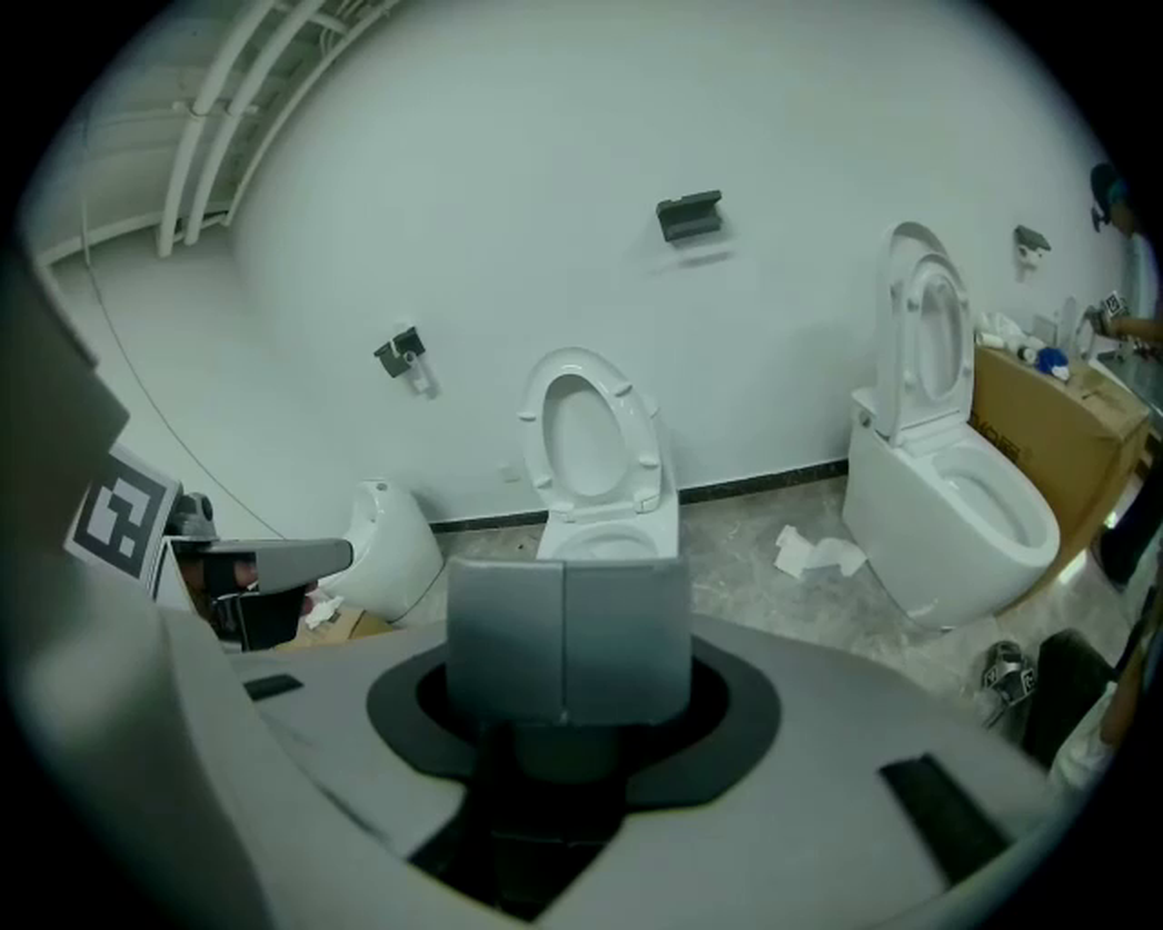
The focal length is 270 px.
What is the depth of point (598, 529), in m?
0.741
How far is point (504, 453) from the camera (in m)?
1.205
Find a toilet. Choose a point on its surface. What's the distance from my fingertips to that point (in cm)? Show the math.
Where the fingertips would meet: pixel (563, 592), depth ≈ 10.7 cm
Toilet: pixel (591, 431), depth ≈ 71.7 cm
Forward = object depth - fingertip depth = 71.7 - 10.7 = 61.0 cm
Right of the fingertips ≈ 3.5 cm
Down from the fingertips ≈ -13.9 cm
Straight-line distance = √(forward² + right² + down²) = √(61.0² + 3.5² + (-13.9)²) = 62.7 cm
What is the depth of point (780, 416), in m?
0.879
